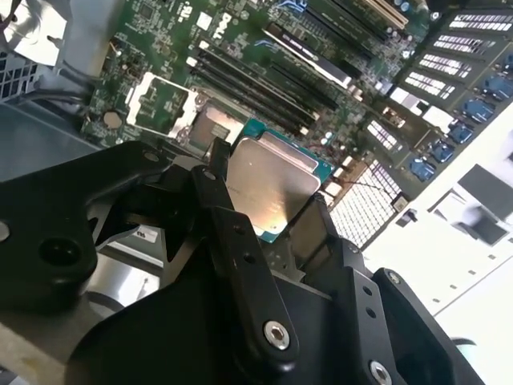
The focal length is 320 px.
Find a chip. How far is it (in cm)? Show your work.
Pixel: (272, 188)
Edges: (233, 150), (301, 209)
Span in the image = sqrt((301 - 233)**2 + (209 - 150)**2) = 90 px
True span ~ 4.2 cm
Depth = focal length * true span / span in the image = 320 * 4.2 / 90 = 14.9 cm
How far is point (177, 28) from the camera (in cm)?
32.5
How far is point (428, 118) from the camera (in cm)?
28.0
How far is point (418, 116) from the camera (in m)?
0.291
